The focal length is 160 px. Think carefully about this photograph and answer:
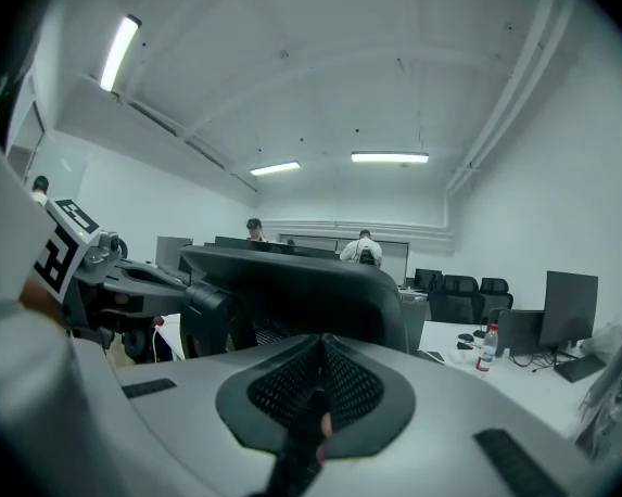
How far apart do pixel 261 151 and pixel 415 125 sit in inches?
126.71

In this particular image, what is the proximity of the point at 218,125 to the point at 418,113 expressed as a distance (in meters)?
3.592

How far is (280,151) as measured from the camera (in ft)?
11.358

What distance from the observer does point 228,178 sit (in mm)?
4226

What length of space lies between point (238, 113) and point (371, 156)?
248.6 centimetres

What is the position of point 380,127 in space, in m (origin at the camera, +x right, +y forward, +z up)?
(1.136, 2.304, 2.086)

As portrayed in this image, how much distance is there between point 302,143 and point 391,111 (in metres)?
1.841

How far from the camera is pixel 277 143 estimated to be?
3.216m

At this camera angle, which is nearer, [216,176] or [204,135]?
[204,135]

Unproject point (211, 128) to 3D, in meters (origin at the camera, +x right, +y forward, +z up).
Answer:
(-2.109, 2.757, 2.489)

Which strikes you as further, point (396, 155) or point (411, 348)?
point (396, 155)

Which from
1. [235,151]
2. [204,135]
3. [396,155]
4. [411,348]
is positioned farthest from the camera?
[235,151]

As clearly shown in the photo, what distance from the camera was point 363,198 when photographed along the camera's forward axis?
3.666m

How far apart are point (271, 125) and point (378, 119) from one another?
6.241 ft

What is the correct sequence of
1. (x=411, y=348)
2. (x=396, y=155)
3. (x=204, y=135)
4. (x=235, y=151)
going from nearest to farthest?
(x=411, y=348), (x=396, y=155), (x=204, y=135), (x=235, y=151)

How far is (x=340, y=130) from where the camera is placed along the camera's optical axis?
2.615m

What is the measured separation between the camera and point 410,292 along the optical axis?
294.1 centimetres

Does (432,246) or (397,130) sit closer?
(397,130)

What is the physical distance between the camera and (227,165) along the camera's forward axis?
4.092m

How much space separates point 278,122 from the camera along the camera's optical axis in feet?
8.540

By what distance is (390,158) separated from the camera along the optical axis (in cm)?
227.4

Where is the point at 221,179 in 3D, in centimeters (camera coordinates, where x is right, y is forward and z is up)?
(-241.9, 405.0, 186.4)

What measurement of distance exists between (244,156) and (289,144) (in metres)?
1.338
